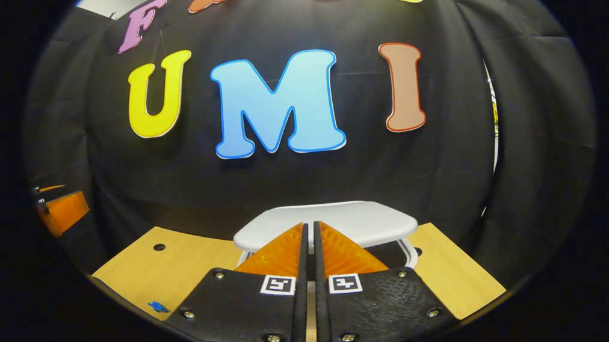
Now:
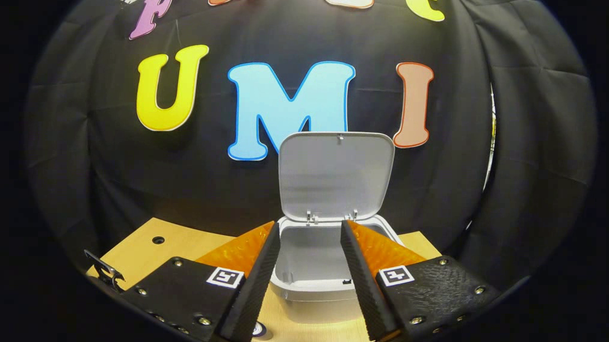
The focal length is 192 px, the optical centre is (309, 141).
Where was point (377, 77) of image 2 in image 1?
[360, 61]
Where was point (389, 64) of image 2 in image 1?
[371, 46]
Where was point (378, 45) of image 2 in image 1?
[357, 30]
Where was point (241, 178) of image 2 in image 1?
[232, 177]
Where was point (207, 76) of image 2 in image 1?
[191, 79]
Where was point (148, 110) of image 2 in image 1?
[140, 118]
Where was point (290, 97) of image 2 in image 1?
[272, 89]
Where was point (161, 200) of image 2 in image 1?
[159, 207]
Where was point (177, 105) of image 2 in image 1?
[165, 110]
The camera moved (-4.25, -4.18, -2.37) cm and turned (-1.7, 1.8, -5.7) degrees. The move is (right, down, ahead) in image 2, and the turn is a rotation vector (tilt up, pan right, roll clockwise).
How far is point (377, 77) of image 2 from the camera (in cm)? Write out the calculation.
Match in image 1: (360, 61)
Lens distortion: too large to triangulate
Depth ≈ 48.7 cm
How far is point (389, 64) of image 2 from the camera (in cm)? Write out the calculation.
Match in image 1: (371, 46)
Lens distortion: too large to triangulate
Depth ≈ 48.4 cm
